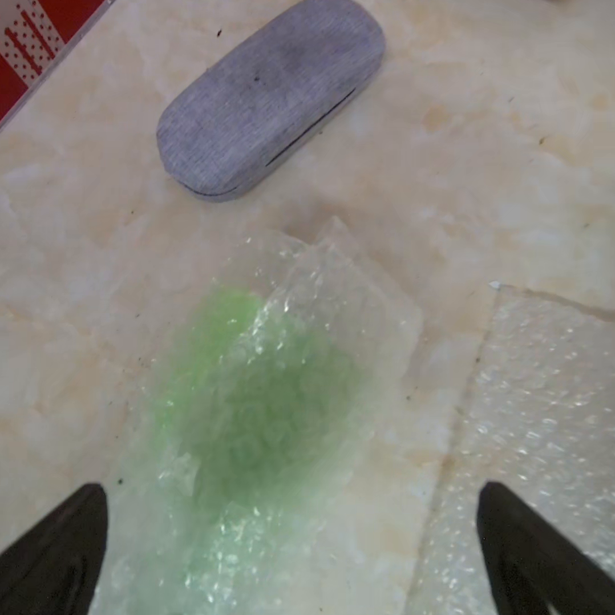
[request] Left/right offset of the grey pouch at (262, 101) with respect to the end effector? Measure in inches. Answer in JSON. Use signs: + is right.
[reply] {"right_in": -0.6}
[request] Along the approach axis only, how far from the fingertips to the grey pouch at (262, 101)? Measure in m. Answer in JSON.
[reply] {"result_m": 0.178}
